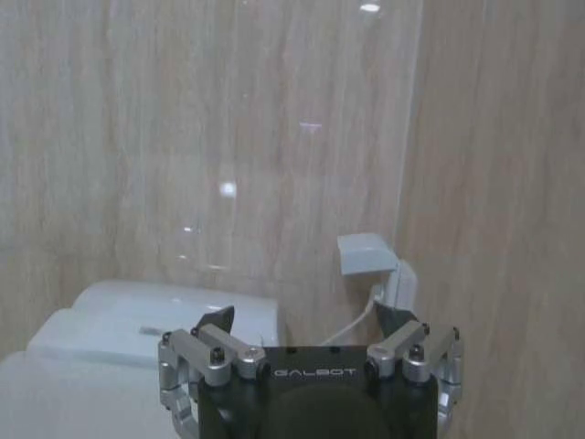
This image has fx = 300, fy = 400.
Say the depth of point <472, 369>. Answer in meters. 0.413 metres
What's the z-distance of point <466, 334> from the camera, in meters? 0.432 metres
Estimate the distance from the camera to point <18, 334>. Answer in meters. 0.769 metres
